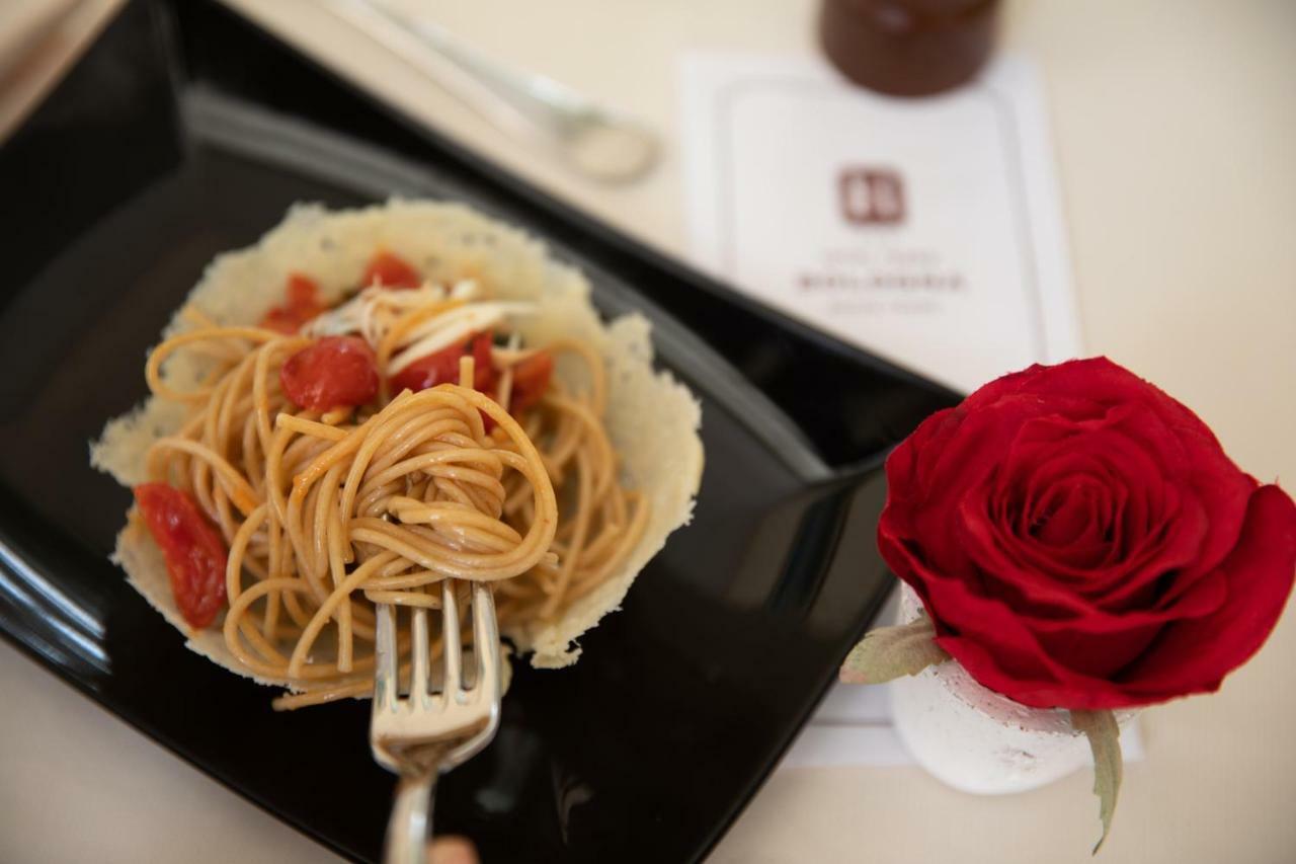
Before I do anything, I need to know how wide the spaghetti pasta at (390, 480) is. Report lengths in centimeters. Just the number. 9.7
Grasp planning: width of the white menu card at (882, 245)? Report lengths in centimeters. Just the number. 9.7
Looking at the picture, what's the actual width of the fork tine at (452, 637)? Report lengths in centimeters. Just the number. 0.3
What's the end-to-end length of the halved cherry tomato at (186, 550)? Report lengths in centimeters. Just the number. 3.1
